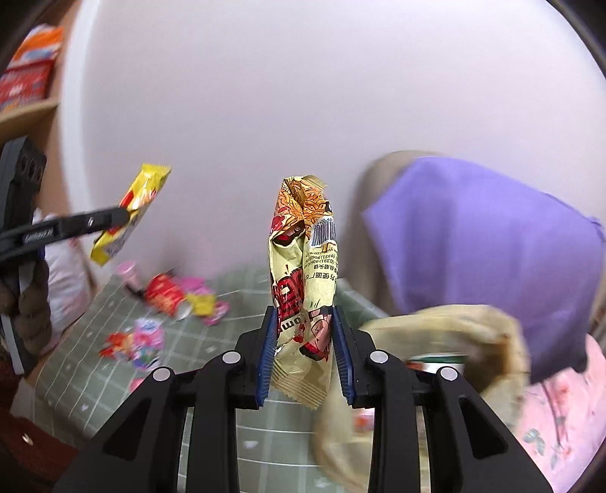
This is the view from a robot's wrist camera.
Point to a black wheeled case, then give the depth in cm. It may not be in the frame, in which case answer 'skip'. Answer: skip
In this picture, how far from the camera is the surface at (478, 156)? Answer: Around 32.7 cm
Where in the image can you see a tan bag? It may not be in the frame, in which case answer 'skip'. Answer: (435, 322)
